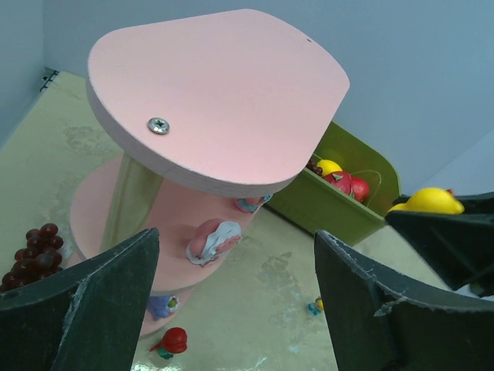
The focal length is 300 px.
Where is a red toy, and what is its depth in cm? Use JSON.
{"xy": [172, 344], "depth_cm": 39.8}
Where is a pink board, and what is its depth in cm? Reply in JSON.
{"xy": [248, 92], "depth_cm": 26.1}
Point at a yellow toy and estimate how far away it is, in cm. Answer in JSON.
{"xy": [429, 200], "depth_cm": 26.8}
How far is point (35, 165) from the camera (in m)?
0.516
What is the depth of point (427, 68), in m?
0.764
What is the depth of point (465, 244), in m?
0.246
